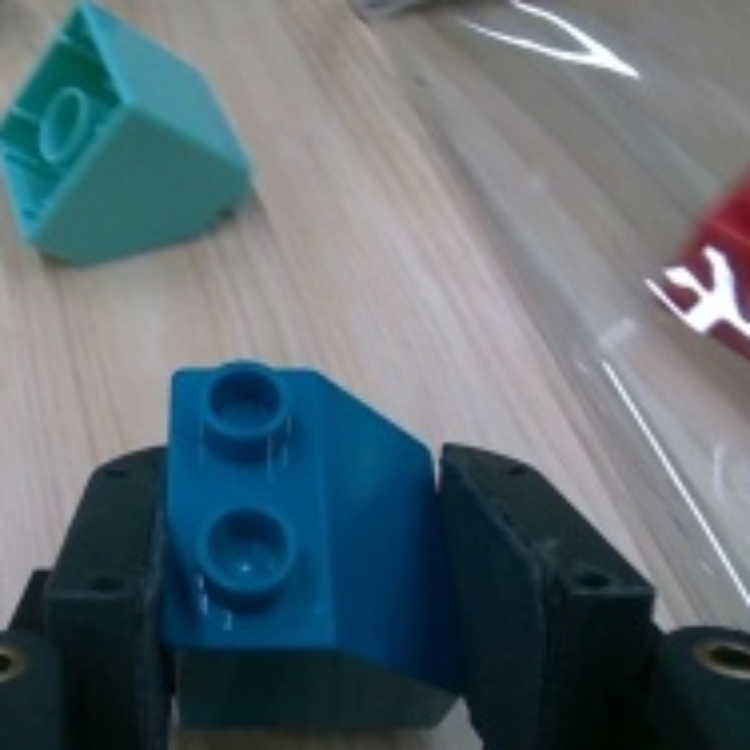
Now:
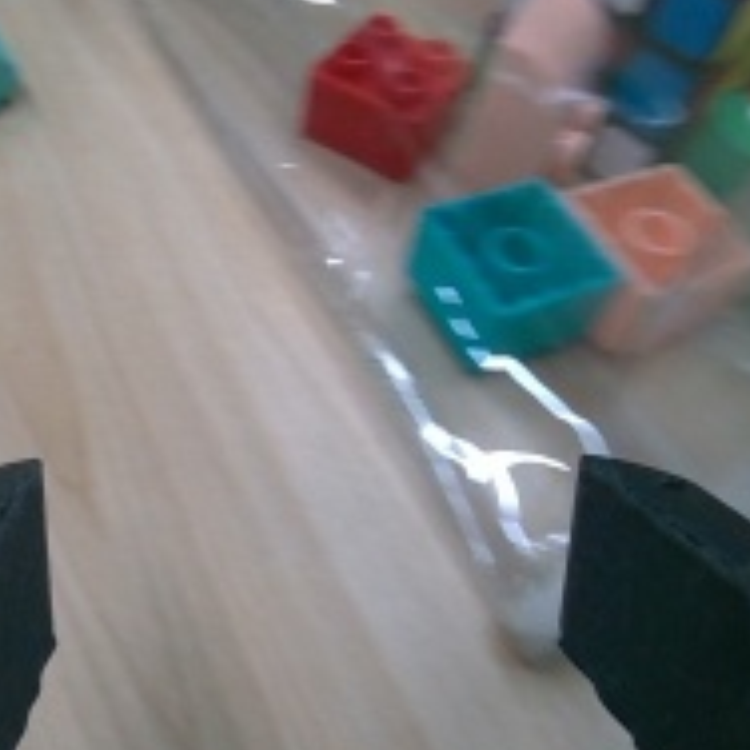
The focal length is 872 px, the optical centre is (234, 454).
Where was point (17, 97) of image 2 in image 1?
[245, 208]
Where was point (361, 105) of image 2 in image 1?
out of view
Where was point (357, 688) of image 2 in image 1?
out of view
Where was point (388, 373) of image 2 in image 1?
out of view
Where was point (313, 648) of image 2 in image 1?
out of view
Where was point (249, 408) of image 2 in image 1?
out of view
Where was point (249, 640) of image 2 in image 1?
out of view
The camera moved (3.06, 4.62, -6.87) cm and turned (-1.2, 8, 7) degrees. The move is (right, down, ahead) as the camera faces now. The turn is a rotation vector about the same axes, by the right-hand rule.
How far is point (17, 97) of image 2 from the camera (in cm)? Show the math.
Same point in image 1: (245, 208)
Lens distortion: small
Corrected for the turn = (245, 208) rotated by (1.2, -8, -7) degrees = (91, 193)
Parallax in y = 193 − 97 = 96 px
Pixels from centre = 193 − 454 = -261 px
Depth = (focal length × move down − pixels from centre × move ahead) ÷ parallax = (872 × 4.62 − (-261) × (-6.87)) ÷ 96 = (4028.64 − 1793.07) ÷ 96 = 2235.57 ÷ 96 = 23.3 cm
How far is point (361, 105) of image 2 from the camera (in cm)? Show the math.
Same point in image 1: out of view, so can't triangulate
Depth by eye ≈ 21.2 cm
